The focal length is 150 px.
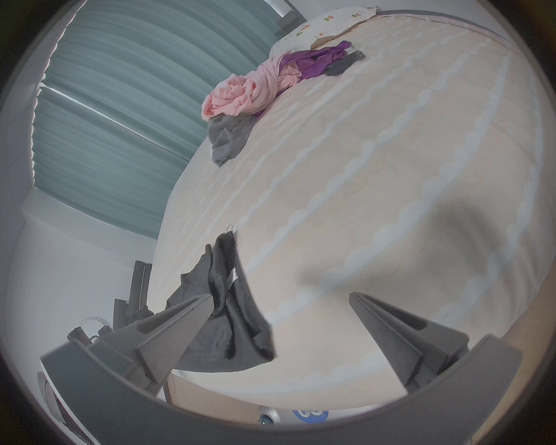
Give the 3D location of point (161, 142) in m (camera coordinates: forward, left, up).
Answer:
(1.192, 1.209, 0.831)

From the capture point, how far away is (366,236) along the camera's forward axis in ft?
0.376

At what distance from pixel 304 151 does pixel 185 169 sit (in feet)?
4.426

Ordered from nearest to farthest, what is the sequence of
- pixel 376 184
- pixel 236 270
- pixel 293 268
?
pixel 376 184 → pixel 293 268 → pixel 236 270

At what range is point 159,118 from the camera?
3.321ft

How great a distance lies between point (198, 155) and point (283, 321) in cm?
113.0

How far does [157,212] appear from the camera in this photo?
1.810 meters

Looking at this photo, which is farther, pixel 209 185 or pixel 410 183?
pixel 209 185

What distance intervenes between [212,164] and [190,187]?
0.227 m

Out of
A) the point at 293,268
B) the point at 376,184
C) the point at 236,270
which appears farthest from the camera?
the point at 236,270

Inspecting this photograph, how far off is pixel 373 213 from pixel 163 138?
1.847 metres

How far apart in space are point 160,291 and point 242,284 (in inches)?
23.66

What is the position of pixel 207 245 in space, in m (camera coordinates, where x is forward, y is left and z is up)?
(0.281, 0.140, -0.046)

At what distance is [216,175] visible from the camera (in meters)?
0.424

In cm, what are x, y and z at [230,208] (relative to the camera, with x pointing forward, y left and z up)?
(28.5, 9.2, 2.8)

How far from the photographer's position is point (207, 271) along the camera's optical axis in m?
0.235

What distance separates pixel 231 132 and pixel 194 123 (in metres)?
1.320

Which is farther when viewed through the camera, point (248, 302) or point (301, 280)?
point (248, 302)

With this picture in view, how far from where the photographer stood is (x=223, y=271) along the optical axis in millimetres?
205

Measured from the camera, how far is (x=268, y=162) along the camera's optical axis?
252 millimetres

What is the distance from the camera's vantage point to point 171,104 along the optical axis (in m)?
0.973

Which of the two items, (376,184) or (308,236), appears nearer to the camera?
(376,184)

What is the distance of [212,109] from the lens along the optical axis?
355mm
